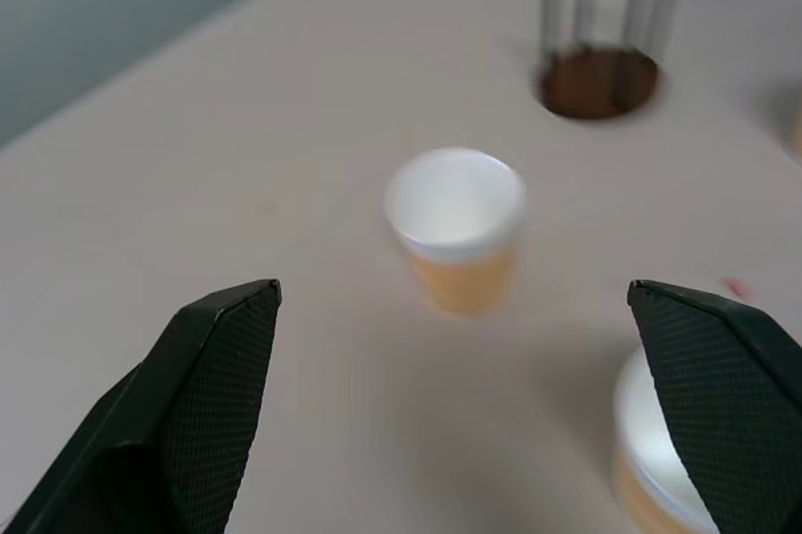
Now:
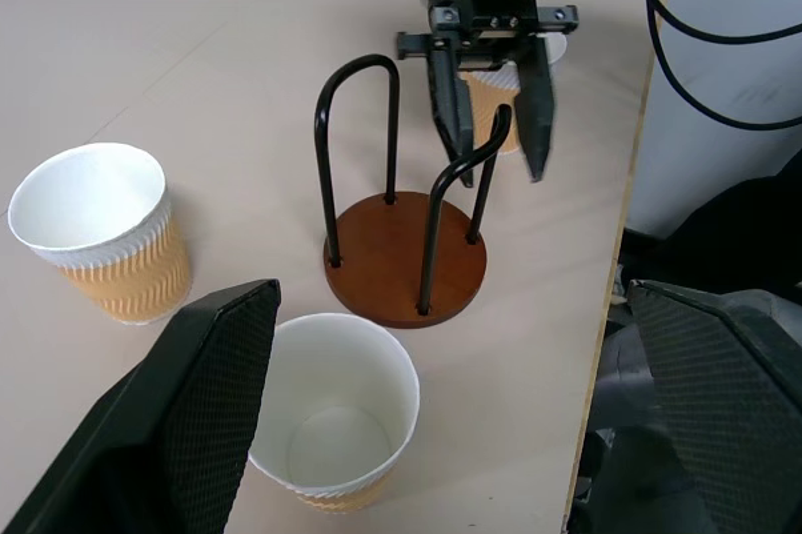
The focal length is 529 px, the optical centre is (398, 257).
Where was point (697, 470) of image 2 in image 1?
on the gripper
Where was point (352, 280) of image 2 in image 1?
hidden
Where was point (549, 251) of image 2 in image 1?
out of view
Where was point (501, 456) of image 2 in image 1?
out of view
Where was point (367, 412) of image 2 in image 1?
hidden
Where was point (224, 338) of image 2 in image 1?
on the gripper
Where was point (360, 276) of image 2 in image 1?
hidden
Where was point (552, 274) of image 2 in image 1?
out of view
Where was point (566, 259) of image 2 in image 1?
out of view
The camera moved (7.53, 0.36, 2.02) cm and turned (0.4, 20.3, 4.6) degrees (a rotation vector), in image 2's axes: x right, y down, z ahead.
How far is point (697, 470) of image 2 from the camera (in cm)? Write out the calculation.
Match in image 1: it moves with the camera, so can't triangulate
Depth ≈ 8.2 cm
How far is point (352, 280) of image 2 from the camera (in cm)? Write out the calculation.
Match in image 1: hidden, so can't triangulate
Depth ≈ 32.4 cm
